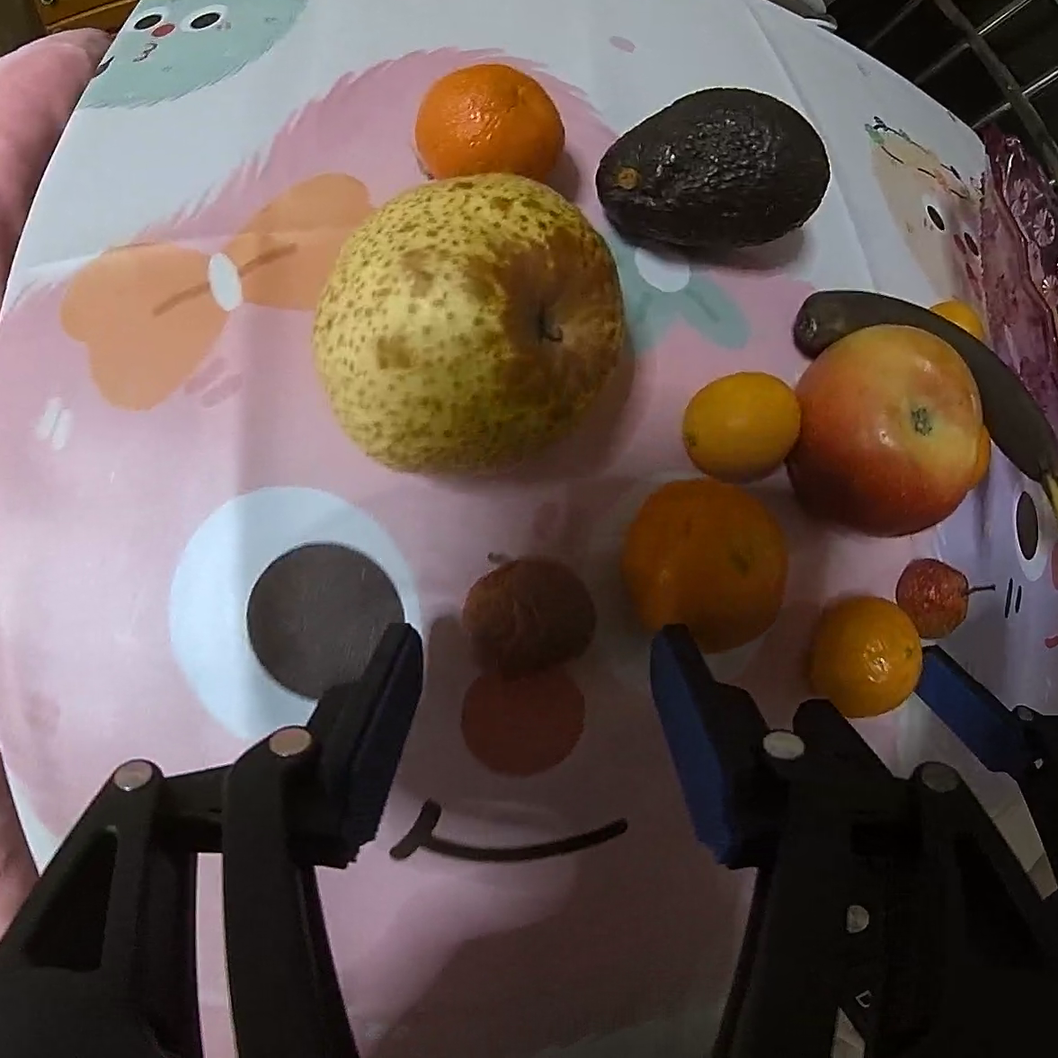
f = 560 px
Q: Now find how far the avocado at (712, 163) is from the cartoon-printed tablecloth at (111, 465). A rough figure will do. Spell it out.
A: seven inches
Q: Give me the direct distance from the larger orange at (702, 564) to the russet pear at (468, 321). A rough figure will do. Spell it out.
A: three inches
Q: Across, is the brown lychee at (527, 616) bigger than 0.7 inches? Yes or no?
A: yes
